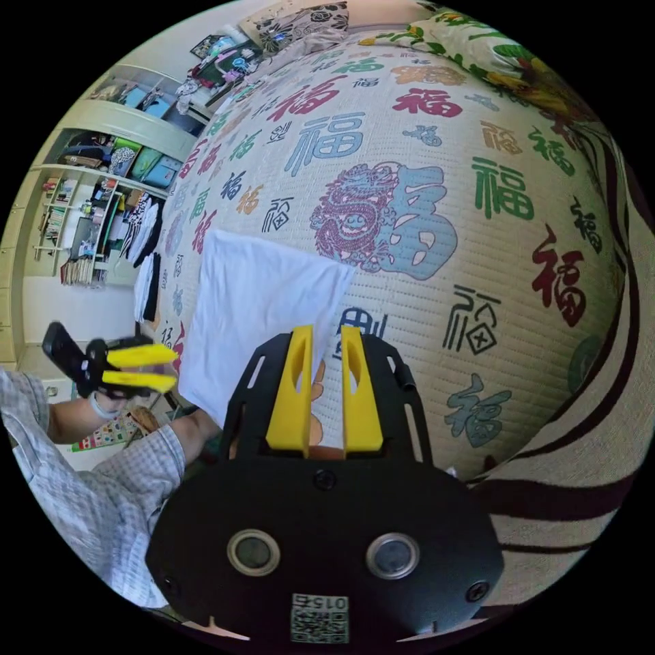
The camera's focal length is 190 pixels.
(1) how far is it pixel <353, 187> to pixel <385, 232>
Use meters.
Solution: 0.08
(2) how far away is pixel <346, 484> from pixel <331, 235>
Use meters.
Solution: 0.25
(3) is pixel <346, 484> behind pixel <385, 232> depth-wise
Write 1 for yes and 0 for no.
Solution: 0
